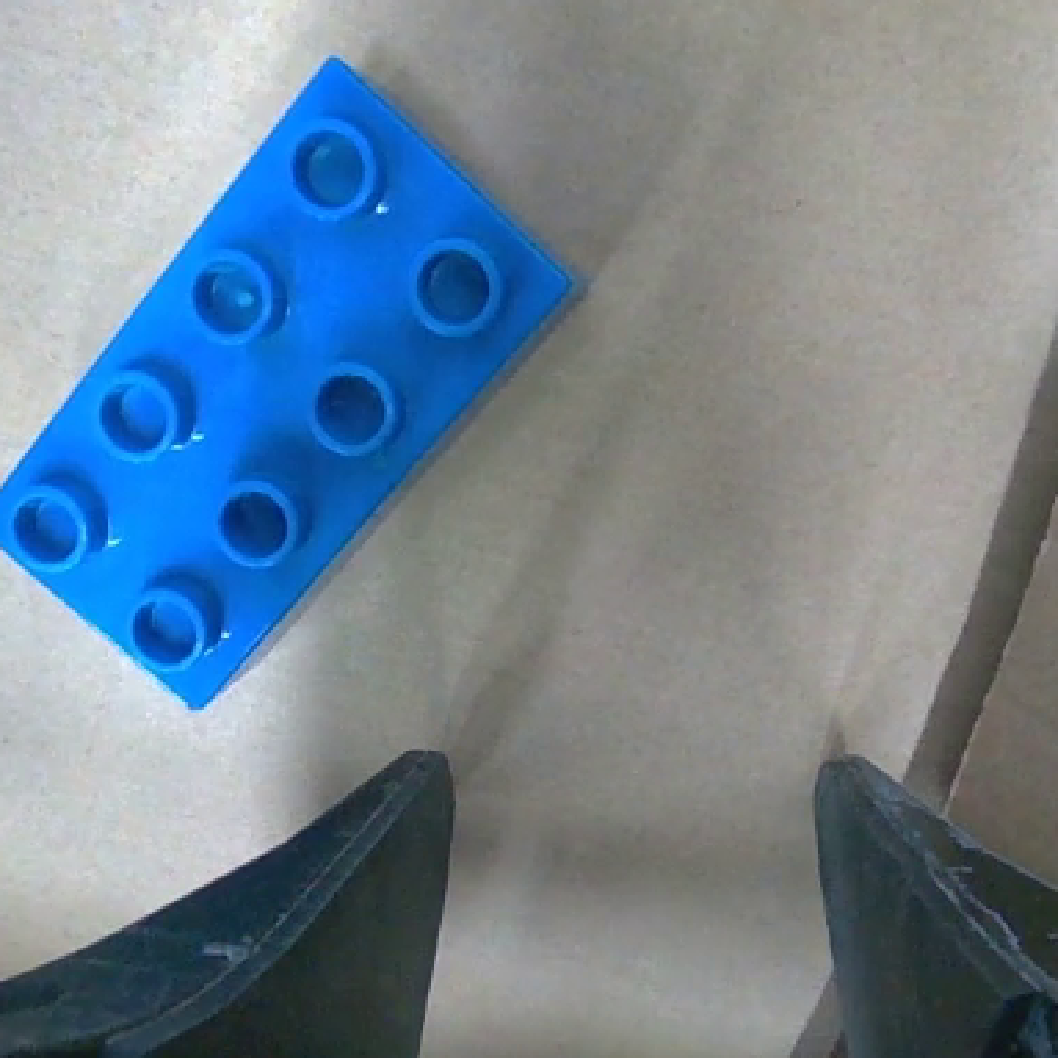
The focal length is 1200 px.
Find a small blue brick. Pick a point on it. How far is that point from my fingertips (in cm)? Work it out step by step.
Where the fingertips would meet: pixel (632, 785), depth ≈ 14.9 cm
Small blue brick: pixel (354, 294), depth ≈ 12.8 cm
Forward = object depth - fingertip depth = 12.8 - 14.9 = -2.1 cm
Right of the fingertips ≈ -3.0 cm
Down from the fingertips ≈ -5.5 cm
Total distance = √(forward² + right² + down²) = √((-2.1)² + (-3.0)² + (-5.5)²) = 6.6 cm
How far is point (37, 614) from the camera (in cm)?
15.5
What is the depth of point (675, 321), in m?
0.141
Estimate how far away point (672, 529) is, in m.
0.148
